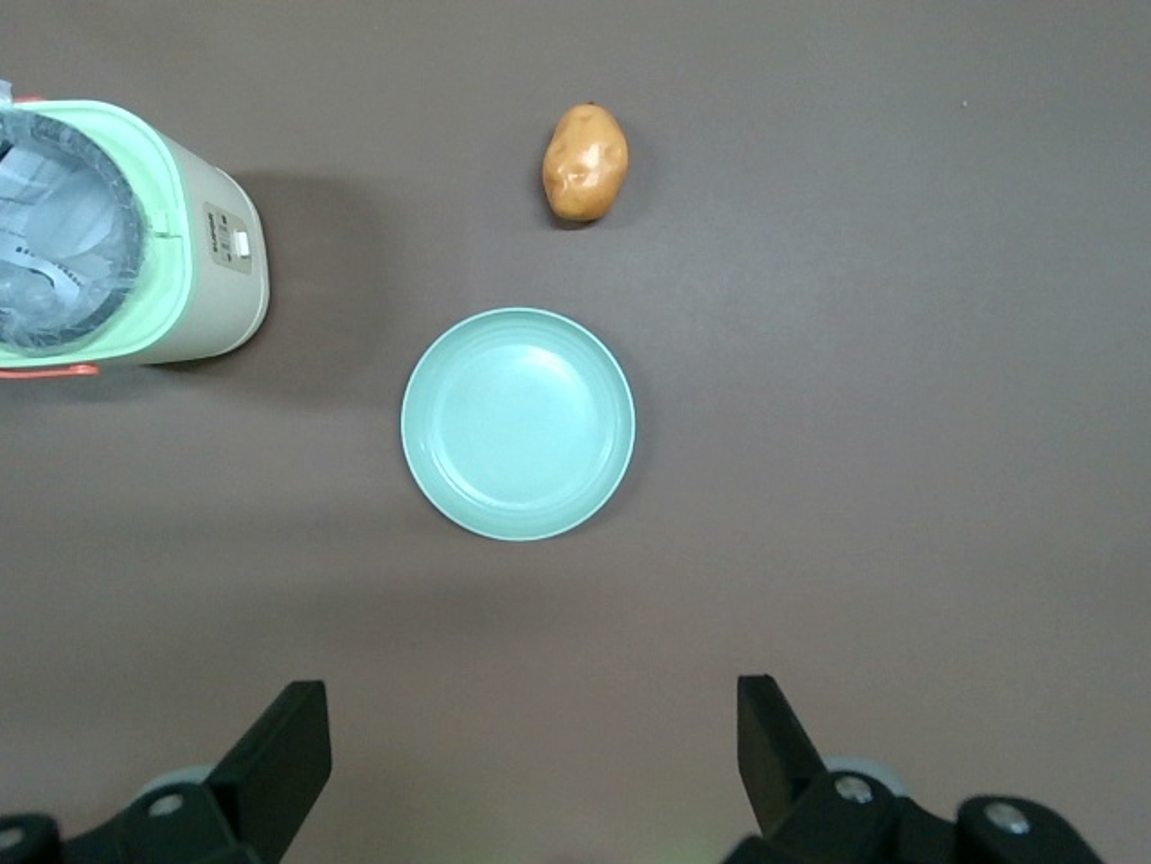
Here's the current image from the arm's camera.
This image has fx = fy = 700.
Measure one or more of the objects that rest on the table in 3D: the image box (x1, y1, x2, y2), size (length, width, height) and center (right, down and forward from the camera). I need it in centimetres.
1. turquoise plate: [401, 308, 635, 540], [19.4, 19.3, 1.8], [-4.8, -0.6, 60.6] cm

